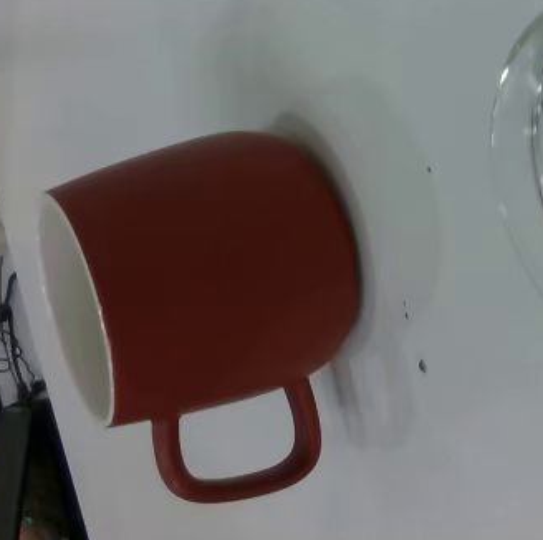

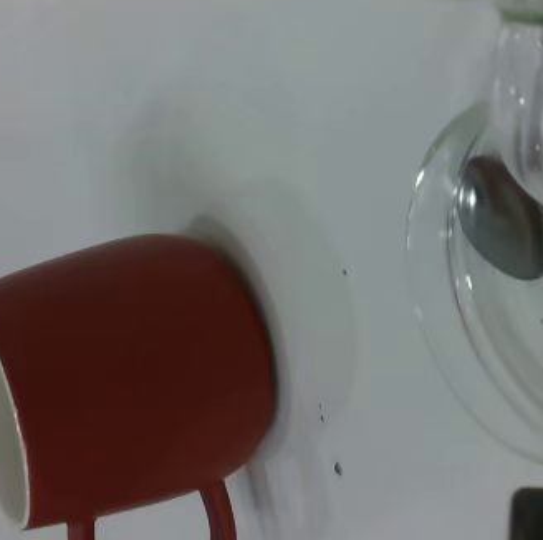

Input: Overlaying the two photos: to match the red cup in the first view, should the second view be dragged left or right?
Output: right
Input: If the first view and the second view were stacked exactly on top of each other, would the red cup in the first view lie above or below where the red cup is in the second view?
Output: above
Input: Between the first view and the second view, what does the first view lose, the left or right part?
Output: right
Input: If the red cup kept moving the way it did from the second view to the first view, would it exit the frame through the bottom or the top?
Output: the top
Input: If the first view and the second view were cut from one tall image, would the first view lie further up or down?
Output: down
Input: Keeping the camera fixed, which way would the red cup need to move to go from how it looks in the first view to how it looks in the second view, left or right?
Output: left
